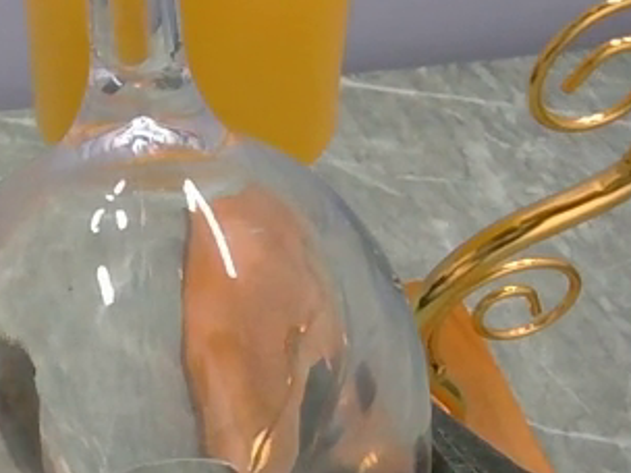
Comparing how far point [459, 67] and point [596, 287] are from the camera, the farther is point [459, 67].
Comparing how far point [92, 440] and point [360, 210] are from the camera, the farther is point [360, 210].
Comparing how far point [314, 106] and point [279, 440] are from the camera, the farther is point [314, 106].
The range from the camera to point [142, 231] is 3.9 inches.
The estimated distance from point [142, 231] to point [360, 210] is 15.4 inches.
